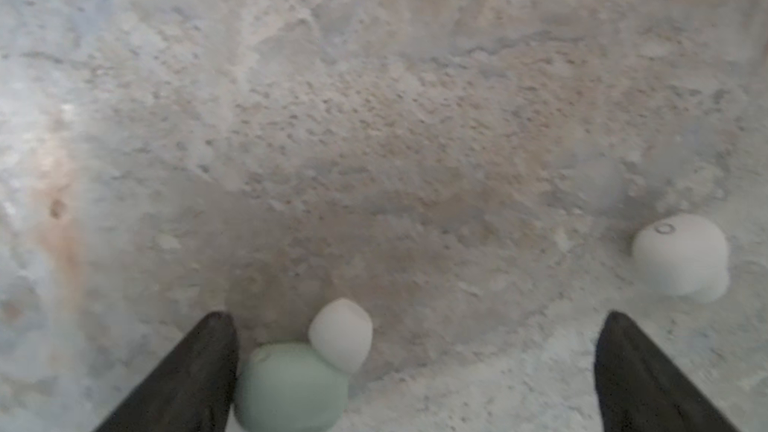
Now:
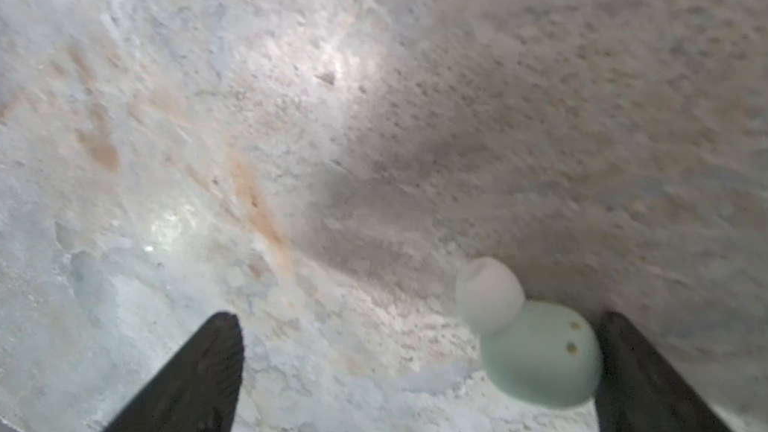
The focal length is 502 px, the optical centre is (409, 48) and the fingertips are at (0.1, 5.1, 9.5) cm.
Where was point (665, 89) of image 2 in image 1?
[503, 140]
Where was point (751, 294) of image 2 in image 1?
[514, 302]
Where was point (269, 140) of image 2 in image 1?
[120, 132]
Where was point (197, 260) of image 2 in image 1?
out of view
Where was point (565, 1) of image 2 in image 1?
[460, 61]
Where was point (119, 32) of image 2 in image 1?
out of view
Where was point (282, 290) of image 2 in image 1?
[47, 337]
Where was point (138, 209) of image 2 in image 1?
out of view
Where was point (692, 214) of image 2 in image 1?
[495, 238]
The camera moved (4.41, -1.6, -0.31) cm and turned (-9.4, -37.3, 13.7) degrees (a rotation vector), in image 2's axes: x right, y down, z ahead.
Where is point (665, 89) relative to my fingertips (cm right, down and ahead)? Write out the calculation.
In image 1: (503, 140)
Lens distortion: small
With the camera's turn undone = (503, 140) rotated by (9.4, 37.3, -13.7) degrees = (977, -11)
Disparity in x = 977 - 665 = 312 px
Pixels from centre = 977 - 409 = 568 px
Depth = (focal length × move right - pixels from centre × move ahead) / disparity = (502 × 4.41 - 568 × (-0.31)) / 312 = (2213.82 - (-176.08)) / 312 = 2389.9 / 312 = 7.7 cm
Right of the camera = (x - centre x) × depth / focal length = (665 - 409) × 7.7 / 502 = 3.9 cm
Down from the camera = (y - centre y) × depth / focal length = (89 - 48) × 7.7 / 502 = 0.6 cm
Offset = (right, down, depth) - fingertips = (3.9, 0.6, 7.7) - (0.1, 5.1, 9.5) = (3.8, -4.5, -1.8) cm
Between the fingers? no
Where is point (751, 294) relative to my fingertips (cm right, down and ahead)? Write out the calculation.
In image 1: (514, 302)
Lens distortion: small
With the camera's turn undone = (514, 302) rotated by (9.4, 37.3, -13.7) degrees = (1043, 211)
Disparity in x = 1043 - 751 = 292 px
Pixels from centre = 1043 - 409 = 634 px
Depth = (focal length × move right - pixels from centre × move ahead) / disparity = (502 × 4.41 - 634 × (-0.31)) / 292 = (2213.82 - (-196.54)) / 292 = 2410.36 / 292 = 8.3 cm
Right of the camera ≈ 5.6 cm
Down from the camera ≈ 3.8 cm
Offset = (right, down, depth) - fingertips = (5.6, 3.8, 8.3) - (0.1, 5.1, 9.5) = (5.5, -1.3, -1.2) cm
Between the fingers? no
